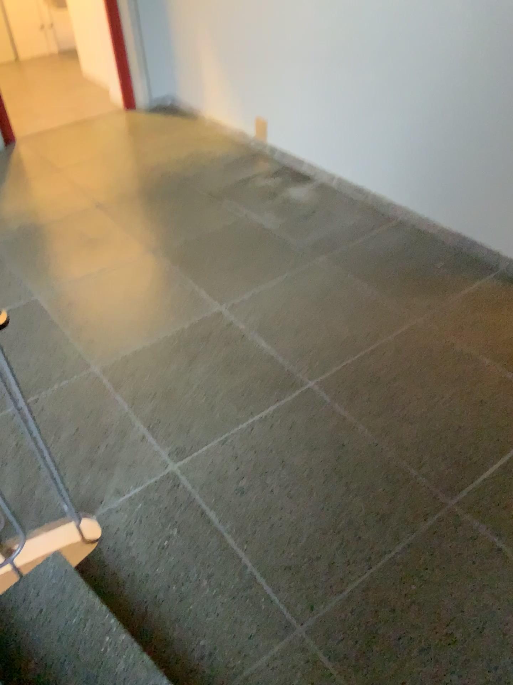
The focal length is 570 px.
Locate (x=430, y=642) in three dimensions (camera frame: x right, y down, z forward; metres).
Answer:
(0.50, 0.87, 1.61)

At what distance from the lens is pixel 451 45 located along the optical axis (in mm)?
2674

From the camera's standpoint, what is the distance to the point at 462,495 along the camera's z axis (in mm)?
1959

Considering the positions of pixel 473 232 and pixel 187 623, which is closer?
pixel 187 623

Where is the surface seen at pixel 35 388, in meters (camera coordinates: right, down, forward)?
(-0.94, 0.22, 2.42)

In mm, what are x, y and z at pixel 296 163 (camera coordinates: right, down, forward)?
(286, -1193, 3945)

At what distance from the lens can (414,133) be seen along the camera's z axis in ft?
10.0

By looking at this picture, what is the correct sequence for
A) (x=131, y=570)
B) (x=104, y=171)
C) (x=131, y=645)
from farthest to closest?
(x=104, y=171) → (x=131, y=570) → (x=131, y=645)

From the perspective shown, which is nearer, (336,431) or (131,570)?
(131,570)

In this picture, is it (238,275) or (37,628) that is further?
(238,275)

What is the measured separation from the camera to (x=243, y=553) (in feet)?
6.01

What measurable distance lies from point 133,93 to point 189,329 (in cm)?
306

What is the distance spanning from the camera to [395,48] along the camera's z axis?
294cm

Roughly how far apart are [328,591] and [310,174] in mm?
2834

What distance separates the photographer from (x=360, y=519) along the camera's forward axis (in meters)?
1.91

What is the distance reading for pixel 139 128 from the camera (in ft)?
15.5

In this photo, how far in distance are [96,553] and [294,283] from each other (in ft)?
5.37

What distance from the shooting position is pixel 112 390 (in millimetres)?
2424

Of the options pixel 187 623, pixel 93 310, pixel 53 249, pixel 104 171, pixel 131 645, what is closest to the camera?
pixel 131 645

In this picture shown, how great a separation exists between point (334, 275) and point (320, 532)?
149 cm

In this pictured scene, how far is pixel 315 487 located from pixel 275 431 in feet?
0.97

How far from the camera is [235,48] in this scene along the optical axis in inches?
158

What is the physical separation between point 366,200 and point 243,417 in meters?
1.85
